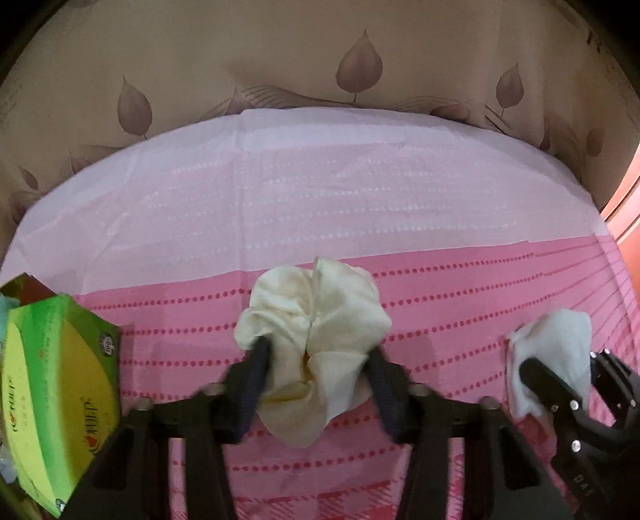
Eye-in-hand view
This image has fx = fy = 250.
range to the scrunchie @ [312, 332]: 10.2 cm
farther from lens, pixel [117, 236] or pixel [189, 361]: Pixel [117, 236]
range to pixel [210, 400]: 6.9 cm
estimated depth of pixel [471, 412]: 6.4 cm
pixel [152, 346] depth from viewpoint: 12.1 cm
